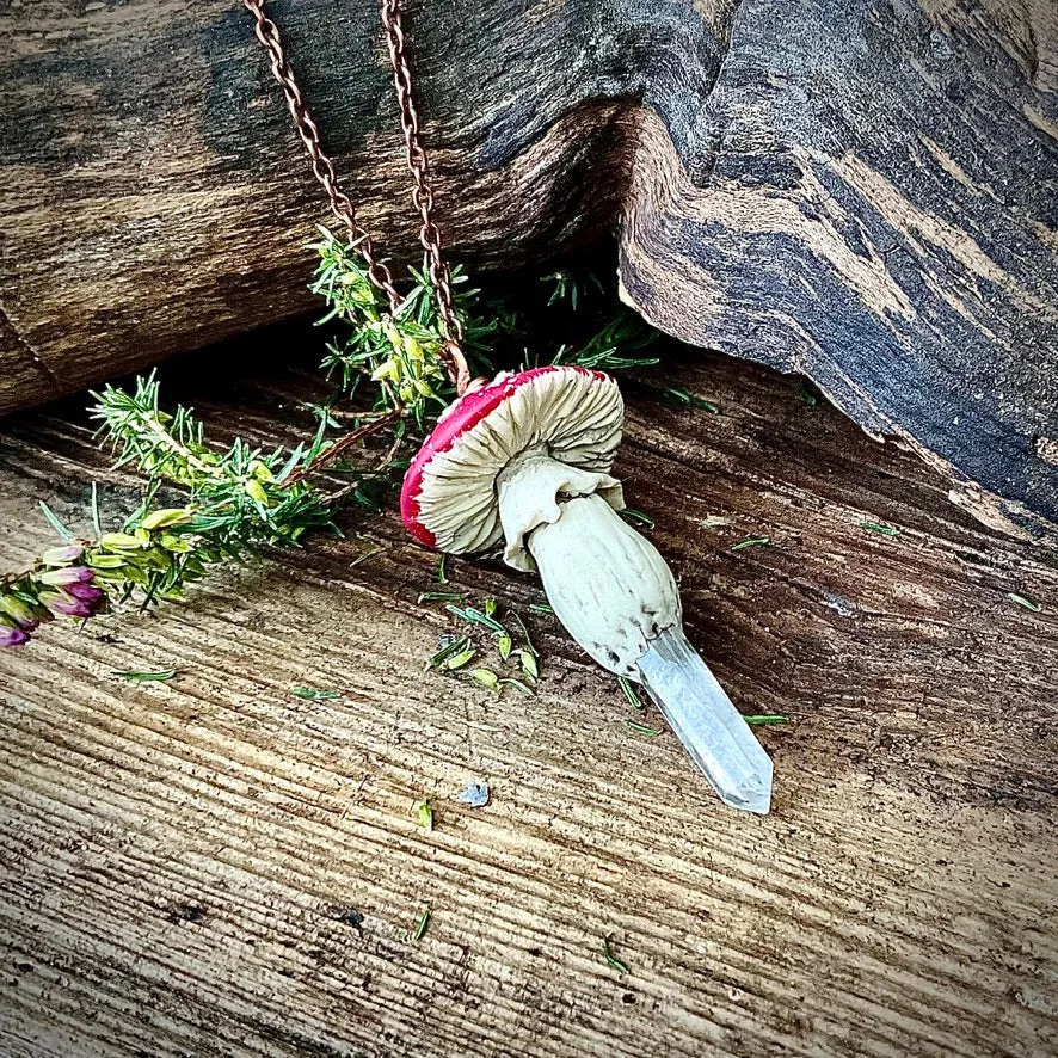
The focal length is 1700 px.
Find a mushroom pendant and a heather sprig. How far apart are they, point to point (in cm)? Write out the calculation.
Mushroom pendant: pixel (579, 548), depth ~ 23.1 cm
Heather sprig: pixel (389, 332), depth ~ 23.7 cm
Offset across the image ~ 4.0 cm
Depth offset = 23.7 - 23.1 = 0.6 cm
Straight-line distance = sqrt(offset across the image**2 + depth offset**2) = sqrt(4.0**2 + 0.6**2) = 4.0 cm
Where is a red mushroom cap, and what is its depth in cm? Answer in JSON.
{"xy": [498, 441], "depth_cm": 23.1}
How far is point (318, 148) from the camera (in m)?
0.24
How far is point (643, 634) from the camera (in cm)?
22.6
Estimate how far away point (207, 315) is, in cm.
25.8
